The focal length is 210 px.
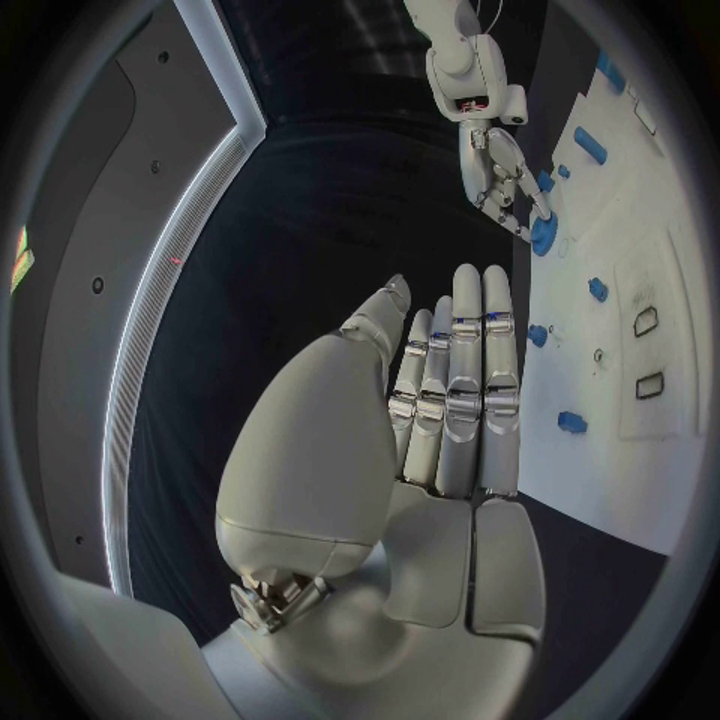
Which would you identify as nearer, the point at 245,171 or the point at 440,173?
the point at 440,173

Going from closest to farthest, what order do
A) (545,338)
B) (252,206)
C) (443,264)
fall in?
(545,338) → (443,264) → (252,206)

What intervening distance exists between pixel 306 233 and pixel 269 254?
0.171m

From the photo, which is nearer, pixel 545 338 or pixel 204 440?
pixel 545 338

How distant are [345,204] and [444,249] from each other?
1.367ft

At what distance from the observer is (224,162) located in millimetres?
853

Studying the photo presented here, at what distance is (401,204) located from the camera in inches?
27.76

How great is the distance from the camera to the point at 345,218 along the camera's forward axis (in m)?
0.727

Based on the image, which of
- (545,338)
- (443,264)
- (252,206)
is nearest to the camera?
(545,338)

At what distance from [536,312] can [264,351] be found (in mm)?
756

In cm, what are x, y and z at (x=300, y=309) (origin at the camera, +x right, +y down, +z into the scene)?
(-21.8, -14.6, 69.0)

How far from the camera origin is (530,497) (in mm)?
162

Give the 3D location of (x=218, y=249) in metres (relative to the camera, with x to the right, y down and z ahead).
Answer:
(-0.720, -0.447, 0.811)

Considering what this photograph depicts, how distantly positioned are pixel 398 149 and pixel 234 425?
3.892ft

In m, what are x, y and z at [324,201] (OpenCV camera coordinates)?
(-0.162, -0.541, 0.756)

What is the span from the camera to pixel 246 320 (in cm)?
71.6

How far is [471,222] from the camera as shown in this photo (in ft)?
2.143

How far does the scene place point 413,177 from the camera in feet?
2.366

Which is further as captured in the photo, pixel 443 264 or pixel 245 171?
pixel 245 171

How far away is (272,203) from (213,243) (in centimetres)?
36.2

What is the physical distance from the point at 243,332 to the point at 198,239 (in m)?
0.687

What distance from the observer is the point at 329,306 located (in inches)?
26.62

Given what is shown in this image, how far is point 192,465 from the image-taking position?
657mm
